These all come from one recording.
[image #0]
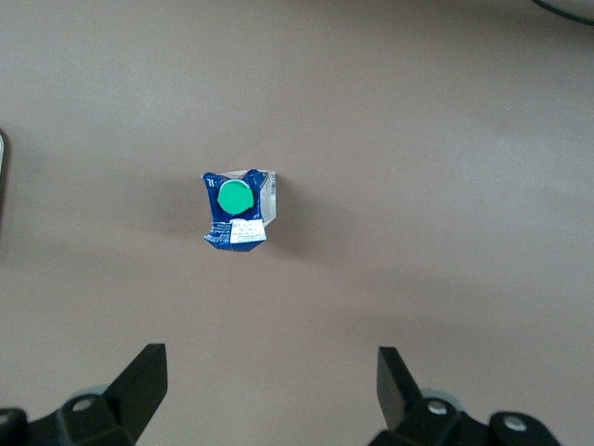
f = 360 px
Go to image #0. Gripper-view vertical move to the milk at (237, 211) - up
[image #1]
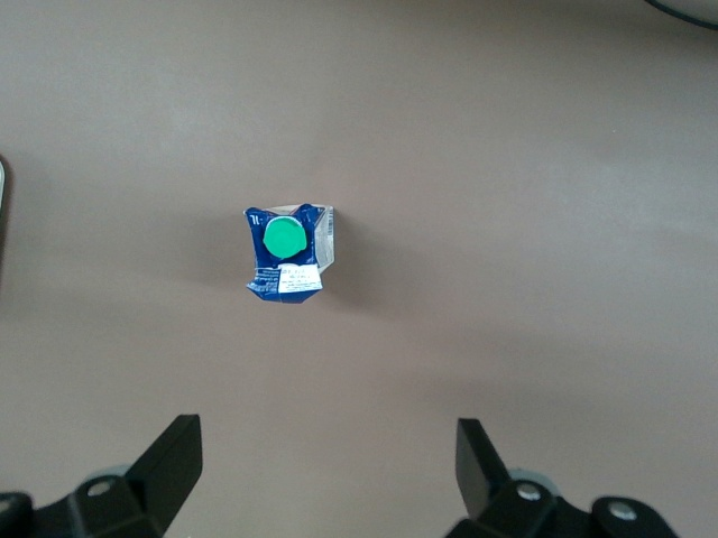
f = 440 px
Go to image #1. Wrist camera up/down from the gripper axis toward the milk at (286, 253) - up
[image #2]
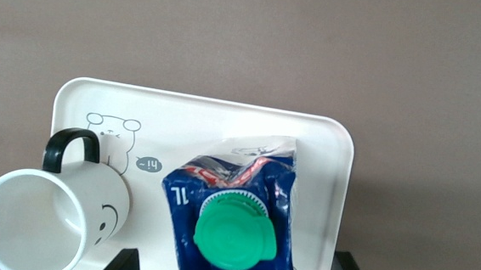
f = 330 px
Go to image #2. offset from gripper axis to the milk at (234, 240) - 1 millimeter left / 21 millimeters up
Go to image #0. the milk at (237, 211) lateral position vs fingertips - 49 millimeters left
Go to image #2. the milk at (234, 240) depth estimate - 135 millimeters
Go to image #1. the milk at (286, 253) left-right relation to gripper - left
